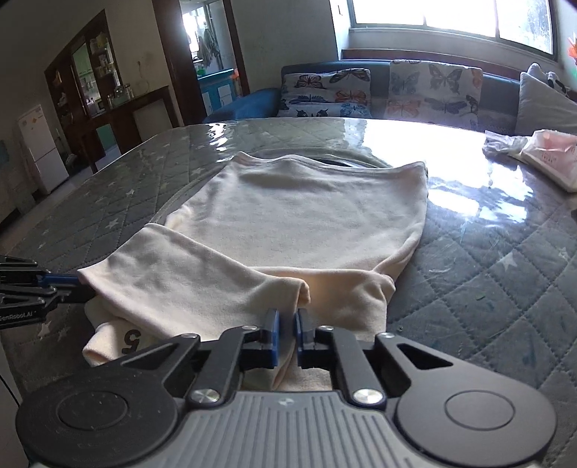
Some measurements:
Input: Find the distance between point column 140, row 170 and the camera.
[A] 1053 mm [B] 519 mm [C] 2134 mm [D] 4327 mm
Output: B
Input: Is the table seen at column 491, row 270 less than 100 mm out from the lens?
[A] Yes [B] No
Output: B
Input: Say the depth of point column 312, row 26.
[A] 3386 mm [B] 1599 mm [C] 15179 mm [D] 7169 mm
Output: B
